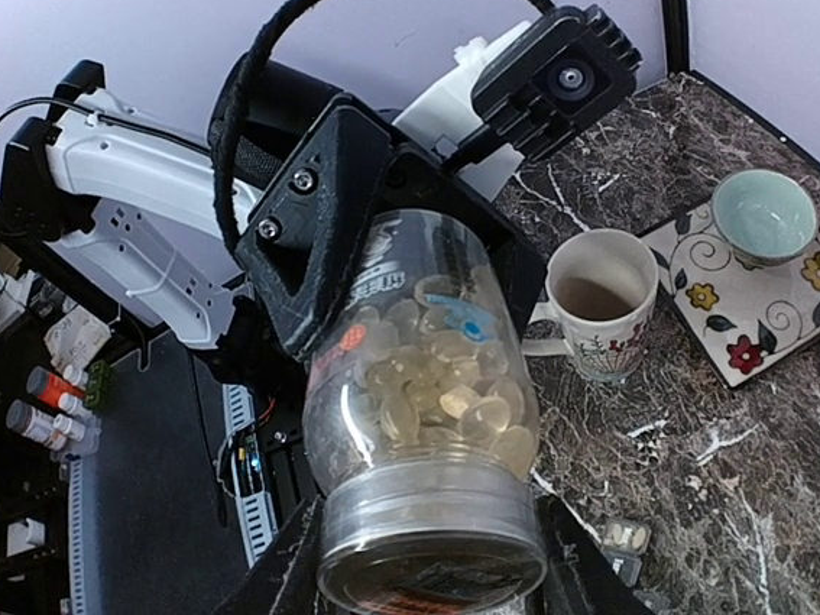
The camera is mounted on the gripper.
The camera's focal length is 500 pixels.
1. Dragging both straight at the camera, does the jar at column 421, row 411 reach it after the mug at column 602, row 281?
No.
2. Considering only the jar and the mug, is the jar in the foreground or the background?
The foreground.
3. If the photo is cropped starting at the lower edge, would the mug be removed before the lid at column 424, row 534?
No.
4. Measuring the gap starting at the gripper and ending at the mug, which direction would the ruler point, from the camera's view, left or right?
Right.
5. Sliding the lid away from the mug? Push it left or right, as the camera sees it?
Left.
